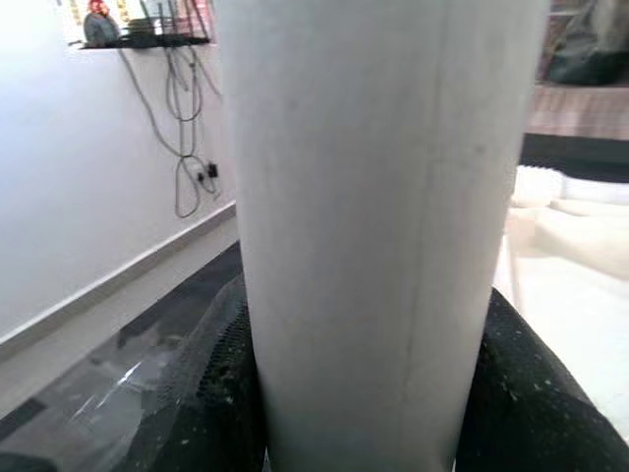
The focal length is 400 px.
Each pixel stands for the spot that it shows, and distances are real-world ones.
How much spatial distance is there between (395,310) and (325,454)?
27 mm

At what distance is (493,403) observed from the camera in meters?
0.061

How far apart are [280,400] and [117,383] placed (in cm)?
14.9

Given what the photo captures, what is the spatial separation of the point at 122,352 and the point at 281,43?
0.626ft

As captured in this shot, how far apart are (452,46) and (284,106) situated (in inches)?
0.76

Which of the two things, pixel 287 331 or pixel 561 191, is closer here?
pixel 287 331

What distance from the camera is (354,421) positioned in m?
0.057

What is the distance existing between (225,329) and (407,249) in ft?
0.112

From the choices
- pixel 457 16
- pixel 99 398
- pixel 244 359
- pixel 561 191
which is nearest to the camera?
pixel 457 16

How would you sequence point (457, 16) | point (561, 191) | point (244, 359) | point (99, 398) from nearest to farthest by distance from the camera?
point (457, 16), point (244, 359), point (99, 398), point (561, 191)

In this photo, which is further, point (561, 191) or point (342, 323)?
point (561, 191)

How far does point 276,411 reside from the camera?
2.50 inches

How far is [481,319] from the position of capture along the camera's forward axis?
5.7 centimetres

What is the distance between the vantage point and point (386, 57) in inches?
1.62

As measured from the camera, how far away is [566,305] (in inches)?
6.80

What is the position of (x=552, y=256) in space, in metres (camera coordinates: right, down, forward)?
(0.122, 0.012, 0.205)

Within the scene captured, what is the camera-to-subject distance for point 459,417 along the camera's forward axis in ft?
0.204

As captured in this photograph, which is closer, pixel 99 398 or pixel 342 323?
pixel 342 323

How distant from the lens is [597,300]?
0.174 meters

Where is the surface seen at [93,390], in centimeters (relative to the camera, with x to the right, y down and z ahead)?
(-9.8, 6.9, 17.4)

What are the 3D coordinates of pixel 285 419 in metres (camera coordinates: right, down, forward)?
(-0.005, 0.029, 0.063)

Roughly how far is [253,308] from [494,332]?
0.129 feet

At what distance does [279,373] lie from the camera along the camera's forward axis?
59mm
